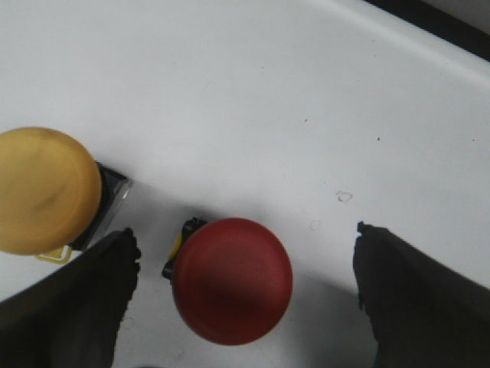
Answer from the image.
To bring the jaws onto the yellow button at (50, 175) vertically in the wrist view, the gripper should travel 30mm up.
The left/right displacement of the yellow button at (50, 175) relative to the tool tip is 58mm to the left.
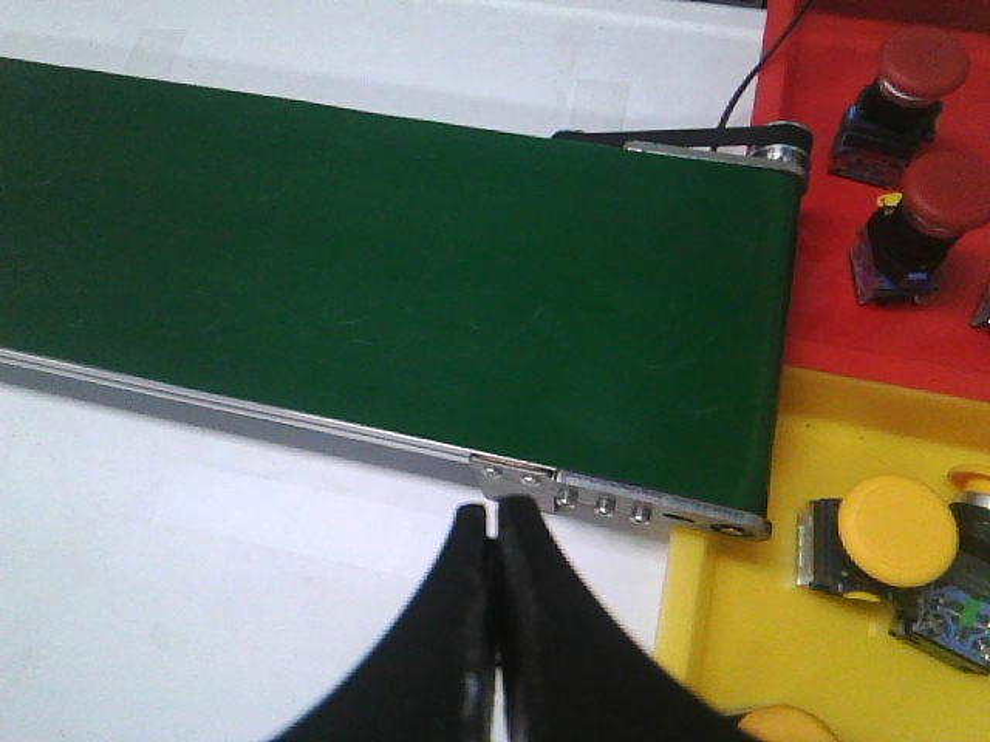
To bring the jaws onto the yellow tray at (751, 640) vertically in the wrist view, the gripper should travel 153mm down.
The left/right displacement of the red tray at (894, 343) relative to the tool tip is 191mm to the right.
